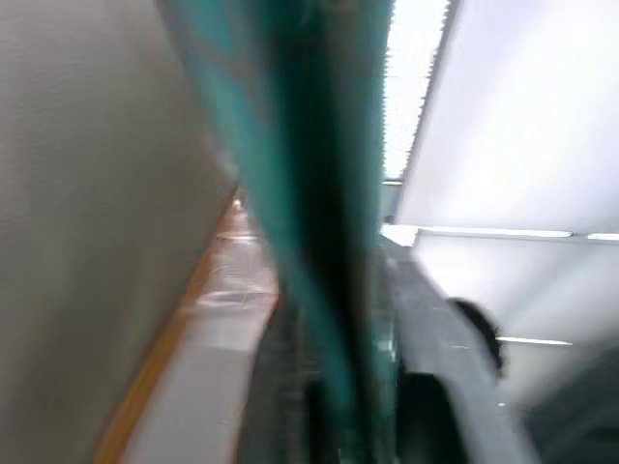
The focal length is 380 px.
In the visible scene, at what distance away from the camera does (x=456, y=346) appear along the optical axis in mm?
62

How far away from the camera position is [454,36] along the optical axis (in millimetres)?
862

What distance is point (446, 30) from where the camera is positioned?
0.86 meters

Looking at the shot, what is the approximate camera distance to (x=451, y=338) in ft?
0.21
